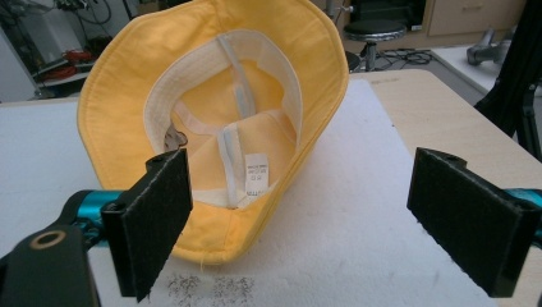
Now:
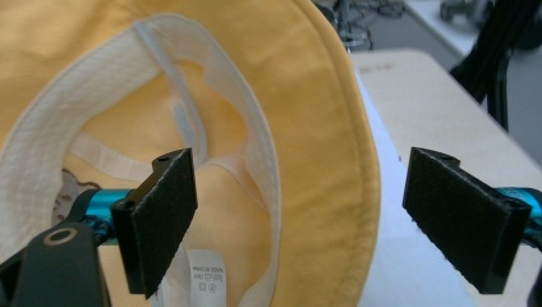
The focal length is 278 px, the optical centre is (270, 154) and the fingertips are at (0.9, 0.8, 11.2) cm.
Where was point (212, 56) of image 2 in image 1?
[263, 48]
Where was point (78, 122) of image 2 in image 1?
[180, 91]
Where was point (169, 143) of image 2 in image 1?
[230, 114]
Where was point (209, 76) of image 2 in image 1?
[260, 62]
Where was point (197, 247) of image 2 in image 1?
[251, 152]
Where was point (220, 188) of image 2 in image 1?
[266, 124]
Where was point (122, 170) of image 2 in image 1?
[198, 129]
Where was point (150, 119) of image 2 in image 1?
[218, 98]
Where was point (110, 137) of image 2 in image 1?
[194, 107]
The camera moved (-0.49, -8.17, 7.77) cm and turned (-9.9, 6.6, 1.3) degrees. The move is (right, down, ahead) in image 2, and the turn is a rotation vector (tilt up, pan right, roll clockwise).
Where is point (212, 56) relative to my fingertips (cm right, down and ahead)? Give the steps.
In image 1: (263, 48)
Lens distortion: small
Without the rotation = (263, 48) rotated by (9.9, -6.6, -1.3) degrees = (225, -13)
Shift in y = -13 - 56 = -69 px
Pixels from centre = -13 - 154 = -167 px
Depth = (focal length * move down - pixels from centre * move ahead) / shift = (278 * (-8.17) - (-167) * 7.77) / (-69) = (-2271.26 - (-1297.59)) / (-69) = -973.67 / (-69) = 14.1 cm
Right of the camera = (x - centre x) * depth / focal length = (212 - 270) * 14.1 / 278 = -2.9 cm
Down from the camera = (y - centre y) * depth / focal length = (56 - 154) * 14.1 / 278 = -5.0 cm
Offset = (right, down, depth) - fingertips = (-2.9, -5.0, 14.1) - (0.9, 0.8, 11.2) = (-3.8, -5.8, 2.9) cm
Between the fingers? no
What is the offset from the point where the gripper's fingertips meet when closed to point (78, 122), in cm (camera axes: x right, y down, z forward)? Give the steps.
In image 1: (180, 91)
Lens distortion: small
Without the rotation = (180, 91) rotated by (9.9, -6.6, -1.3) degrees = (134, 36)
Shift in y = 36 - 122 = -86 px
Pixels from centre = 36 - 154 = -118 px
Depth = (focal length * move down - pixels from centre * move ahead) / shift = (278 * (-8.17) - (-118) * 7.77) / (-86) = (-2271.26 - (-916.86)) / (-86) = -1354.4 / (-86) = 15.7 cm
Right of the camera = (x - centre x) * depth / focal length = (78 - 270) * 15.7 / 278 = -10.8 cm
Down from the camera = (y - centre y) * depth / focal length = (122 - 154) * 15.7 / 278 = -1.8 cm
Offset = (right, down, depth) - fingertips = (-10.8, -1.8, 15.7) - (0.9, 0.8, 11.2) = (-11.7, -2.6, 4.5) cm
Between the fingers? no
